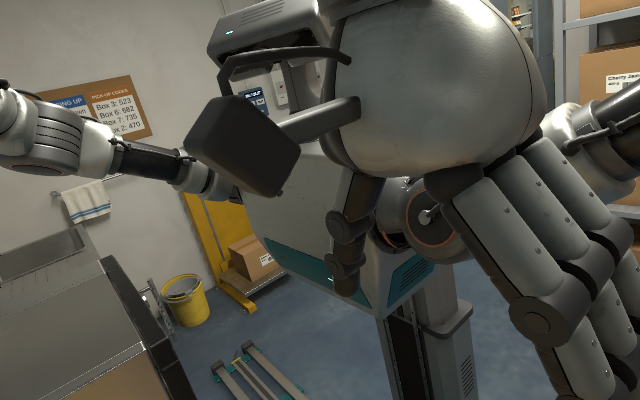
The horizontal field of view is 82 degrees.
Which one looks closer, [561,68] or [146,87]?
[561,68]

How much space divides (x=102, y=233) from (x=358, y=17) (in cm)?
284.5

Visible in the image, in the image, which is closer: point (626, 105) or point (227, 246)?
point (626, 105)

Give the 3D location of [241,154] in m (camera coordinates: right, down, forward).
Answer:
(-0.019, -0.011, 0.092)

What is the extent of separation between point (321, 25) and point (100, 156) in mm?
409

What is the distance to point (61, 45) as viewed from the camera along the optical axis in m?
2.257

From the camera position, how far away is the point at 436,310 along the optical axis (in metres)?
0.742

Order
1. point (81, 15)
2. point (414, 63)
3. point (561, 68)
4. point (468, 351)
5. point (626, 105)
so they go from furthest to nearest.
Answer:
point (81, 15), point (561, 68), point (468, 351), point (626, 105), point (414, 63)

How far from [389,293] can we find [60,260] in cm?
188.8

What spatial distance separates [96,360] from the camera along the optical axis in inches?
20.42

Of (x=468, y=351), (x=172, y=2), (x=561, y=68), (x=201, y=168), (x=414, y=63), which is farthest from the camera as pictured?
(x=172, y=2)

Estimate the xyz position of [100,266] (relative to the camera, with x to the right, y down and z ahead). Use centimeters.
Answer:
(-50.6, 15.3, 85.2)

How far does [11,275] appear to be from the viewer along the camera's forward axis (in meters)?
2.173

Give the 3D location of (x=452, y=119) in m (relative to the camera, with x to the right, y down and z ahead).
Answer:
(0.040, -0.024, 0.110)

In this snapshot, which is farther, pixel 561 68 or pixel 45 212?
pixel 45 212

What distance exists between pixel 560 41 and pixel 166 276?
9.332 feet

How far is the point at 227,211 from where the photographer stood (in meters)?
2.938

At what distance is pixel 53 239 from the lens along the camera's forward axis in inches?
89.69

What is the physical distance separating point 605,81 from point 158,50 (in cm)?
262.5

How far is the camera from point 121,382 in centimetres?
50.4

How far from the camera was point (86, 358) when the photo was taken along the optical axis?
529 millimetres

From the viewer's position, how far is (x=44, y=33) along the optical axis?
2.201 m

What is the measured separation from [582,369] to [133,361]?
551 millimetres
